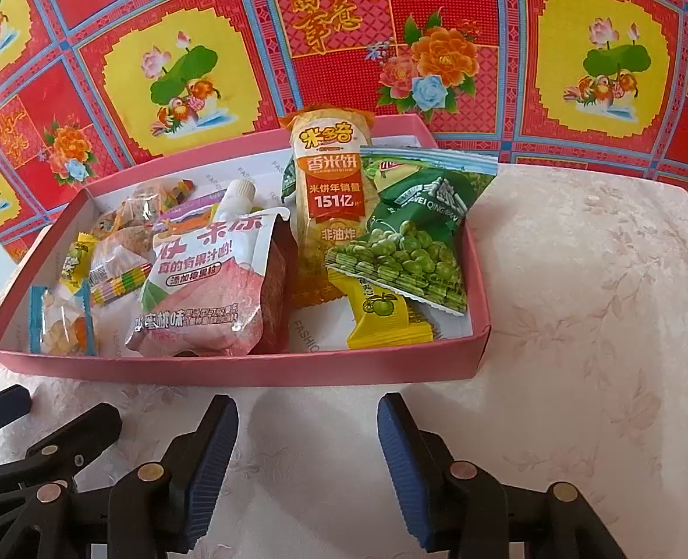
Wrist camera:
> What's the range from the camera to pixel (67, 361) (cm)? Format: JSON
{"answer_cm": 12.8}
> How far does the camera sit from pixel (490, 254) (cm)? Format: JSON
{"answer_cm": 17.0}
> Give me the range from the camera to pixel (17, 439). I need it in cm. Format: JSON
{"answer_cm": 12.6}
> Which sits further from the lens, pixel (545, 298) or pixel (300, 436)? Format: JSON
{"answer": "pixel (545, 298)"}
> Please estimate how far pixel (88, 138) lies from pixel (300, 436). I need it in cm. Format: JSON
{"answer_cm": 28.0}
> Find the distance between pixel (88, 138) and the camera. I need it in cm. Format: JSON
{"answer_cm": 22.3}
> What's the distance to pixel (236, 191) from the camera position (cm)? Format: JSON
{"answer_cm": 17.4}
